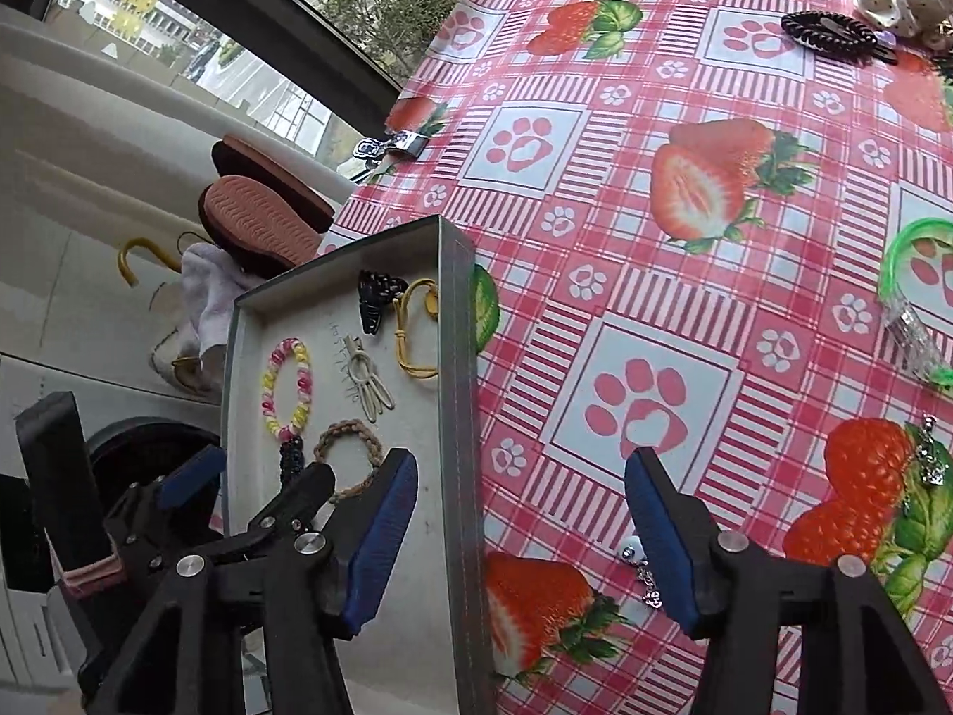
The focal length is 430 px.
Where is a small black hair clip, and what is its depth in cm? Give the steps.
Pixel: (376, 289)
Endpoints: (371, 334), (384, 275)
Size in the image = sqrt((384 - 371)^2 + (334 - 275)^2) = 60 px
Real size: about 3.7 cm
Depth = focal length * real size / size in the image = 430 * 3.7 / 60 = 26.5 cm
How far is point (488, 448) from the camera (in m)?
0.218
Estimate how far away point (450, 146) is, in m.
0.289
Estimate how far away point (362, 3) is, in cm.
319.5
